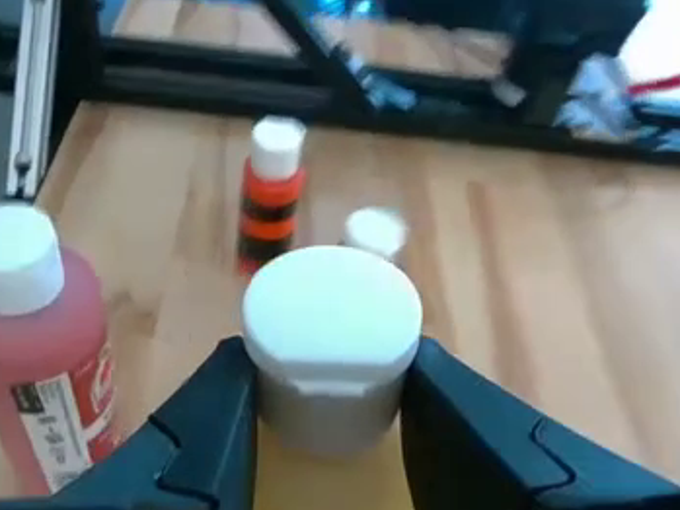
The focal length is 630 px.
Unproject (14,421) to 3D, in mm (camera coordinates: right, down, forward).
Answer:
(-113, 58, 211)

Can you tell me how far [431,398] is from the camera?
8.6cm

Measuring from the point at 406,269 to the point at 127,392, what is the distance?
0.629ft

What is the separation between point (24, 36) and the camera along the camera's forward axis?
0.404 meters

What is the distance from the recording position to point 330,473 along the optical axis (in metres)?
0.103

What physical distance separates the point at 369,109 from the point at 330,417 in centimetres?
43.0

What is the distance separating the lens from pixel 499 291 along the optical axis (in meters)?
0.423

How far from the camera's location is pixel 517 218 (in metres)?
0.474

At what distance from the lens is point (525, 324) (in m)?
0.407

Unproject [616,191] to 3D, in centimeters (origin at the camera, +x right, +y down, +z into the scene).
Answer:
(21.4, -4.9, 51.6)

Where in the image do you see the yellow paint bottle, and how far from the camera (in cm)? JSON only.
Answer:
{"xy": [328, 370], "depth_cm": 9.2}

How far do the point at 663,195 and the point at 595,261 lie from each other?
113 millimetres

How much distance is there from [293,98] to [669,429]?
0.340 metres

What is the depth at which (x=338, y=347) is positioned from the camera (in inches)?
3.64

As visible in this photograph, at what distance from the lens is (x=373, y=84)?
19.58 inches

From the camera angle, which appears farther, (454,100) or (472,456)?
(454,100)

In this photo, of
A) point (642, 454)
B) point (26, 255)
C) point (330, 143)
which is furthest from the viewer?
point (330, 143)

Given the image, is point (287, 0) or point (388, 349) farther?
point (287, 0)
